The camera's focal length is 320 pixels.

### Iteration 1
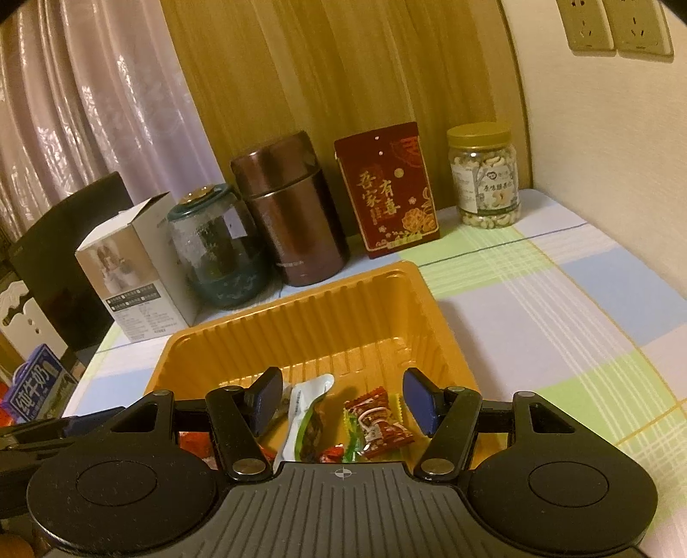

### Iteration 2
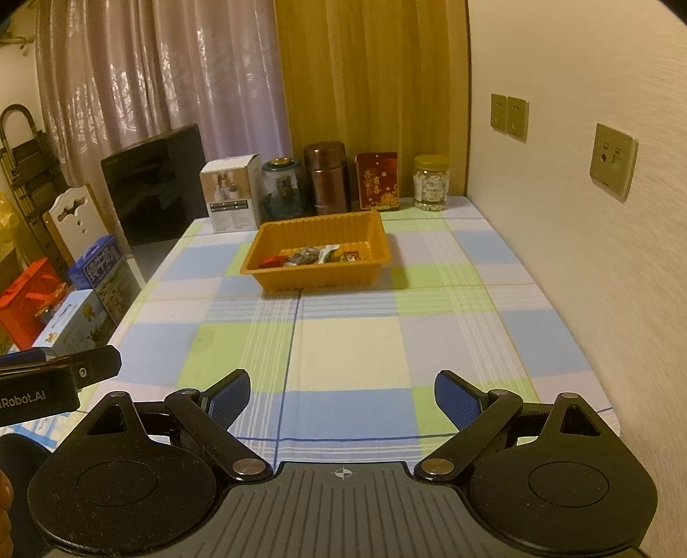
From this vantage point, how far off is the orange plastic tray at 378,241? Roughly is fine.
approximately 63 cm
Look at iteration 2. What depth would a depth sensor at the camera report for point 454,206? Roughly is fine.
approximately 86 cm
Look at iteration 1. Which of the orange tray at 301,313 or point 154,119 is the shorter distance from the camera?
the orange tray at 301,313
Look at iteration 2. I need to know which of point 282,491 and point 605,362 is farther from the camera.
point 605,362
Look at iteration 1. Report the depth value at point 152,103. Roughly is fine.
approximately 101 cm
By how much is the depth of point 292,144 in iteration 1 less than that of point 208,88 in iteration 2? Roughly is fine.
99 cm
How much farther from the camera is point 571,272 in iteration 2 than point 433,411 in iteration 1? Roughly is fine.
35 cm
